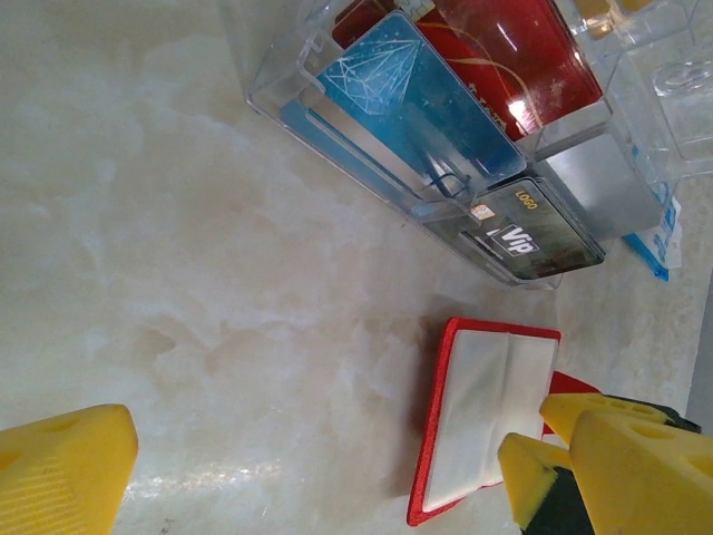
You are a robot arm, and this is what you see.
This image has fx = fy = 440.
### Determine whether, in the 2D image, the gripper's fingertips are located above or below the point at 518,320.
Below

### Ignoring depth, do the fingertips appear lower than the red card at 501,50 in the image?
Yes

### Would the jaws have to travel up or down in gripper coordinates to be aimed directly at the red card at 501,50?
up

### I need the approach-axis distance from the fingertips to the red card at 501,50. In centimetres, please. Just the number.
9.4

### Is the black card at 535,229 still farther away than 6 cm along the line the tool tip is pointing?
Yes

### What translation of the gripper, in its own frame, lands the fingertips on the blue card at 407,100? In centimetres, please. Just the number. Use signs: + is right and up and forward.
+1.8, +5.9, +9.1

